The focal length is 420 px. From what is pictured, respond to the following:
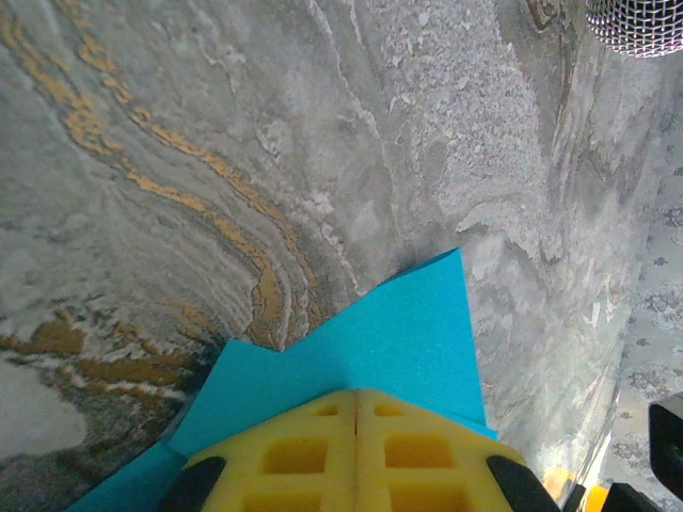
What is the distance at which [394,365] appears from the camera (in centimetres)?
9.6

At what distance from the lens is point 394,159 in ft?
0.303

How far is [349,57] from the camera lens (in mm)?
76

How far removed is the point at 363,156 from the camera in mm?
85

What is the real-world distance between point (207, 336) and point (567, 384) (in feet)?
0.975

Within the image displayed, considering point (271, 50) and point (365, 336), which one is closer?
point (271, 50)

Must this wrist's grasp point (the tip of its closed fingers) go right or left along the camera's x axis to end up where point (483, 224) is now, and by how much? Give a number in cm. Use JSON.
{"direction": "right", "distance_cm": 4.3}

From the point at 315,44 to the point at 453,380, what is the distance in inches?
3.31

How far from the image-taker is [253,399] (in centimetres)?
7.1

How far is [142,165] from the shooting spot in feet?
0.175

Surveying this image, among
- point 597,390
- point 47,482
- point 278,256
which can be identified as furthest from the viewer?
point 597,390

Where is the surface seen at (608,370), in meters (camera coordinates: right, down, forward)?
(0.286, 0.125, 0.453)

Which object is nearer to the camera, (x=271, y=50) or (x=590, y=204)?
(x=271, y=50)

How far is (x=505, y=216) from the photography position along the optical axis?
146 millimetres

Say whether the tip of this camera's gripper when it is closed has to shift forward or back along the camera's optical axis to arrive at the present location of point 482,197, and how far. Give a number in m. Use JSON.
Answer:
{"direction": "forward", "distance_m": 0.037}

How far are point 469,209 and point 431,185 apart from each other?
0.024m

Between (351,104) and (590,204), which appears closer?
(351,104)

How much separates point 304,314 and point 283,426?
2.0 cm

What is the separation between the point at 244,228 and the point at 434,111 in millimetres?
59

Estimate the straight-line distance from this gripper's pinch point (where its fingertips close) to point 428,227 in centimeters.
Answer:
5.0

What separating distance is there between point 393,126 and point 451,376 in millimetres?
64

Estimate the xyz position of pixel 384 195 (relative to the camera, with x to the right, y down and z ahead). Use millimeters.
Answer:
(8, -13, 93)

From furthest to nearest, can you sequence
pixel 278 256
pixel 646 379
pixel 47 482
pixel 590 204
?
pixel 646 379 > pixel 590 204 > pixel 278 256 > pixel 47 482

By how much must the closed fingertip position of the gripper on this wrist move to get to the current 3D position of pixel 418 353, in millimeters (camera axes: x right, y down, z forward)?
(16, -12, 8)

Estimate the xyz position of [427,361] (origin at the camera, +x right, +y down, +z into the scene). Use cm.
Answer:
(2.0, 2.6, 10.3)

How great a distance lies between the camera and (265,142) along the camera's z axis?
66 millimetres

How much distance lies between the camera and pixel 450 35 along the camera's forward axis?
0.099 meters
